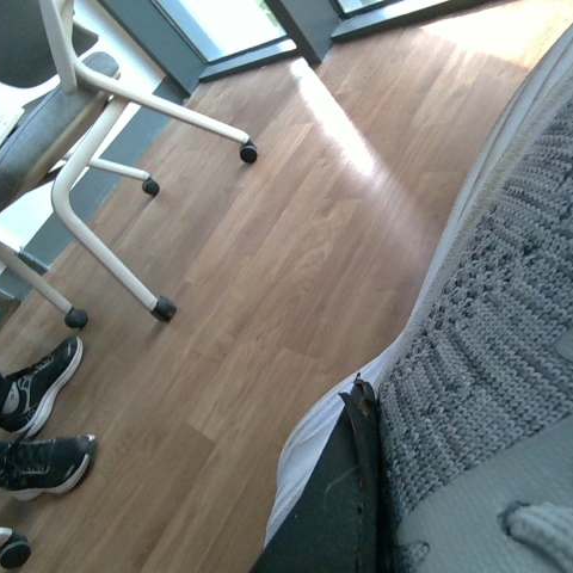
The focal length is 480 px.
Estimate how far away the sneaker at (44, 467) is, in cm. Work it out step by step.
Physical span ≈ 9.7 cm
Opposite edges: (44, 441), (45, 491)
Span in pixels = √((45 - 44)² + (491 - 441)²) = 50 px
Depth = focal length × physical span / span in pixels = 480 × 9.7 / 50 = 93.1 cm
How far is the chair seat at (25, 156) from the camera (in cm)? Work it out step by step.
Physical span ≈ 10.1 cm
Opposite edges: (8, 138), (44, 175)
Span in pixels = √((44 - 8)² + (175 - 138)²) = 52 px
Depth = focal length × physical span / span in pixels = 480 × 10.1 / 52 = 93.2 cm
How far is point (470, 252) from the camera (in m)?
0.095
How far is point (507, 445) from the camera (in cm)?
6.5
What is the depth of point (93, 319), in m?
1.326
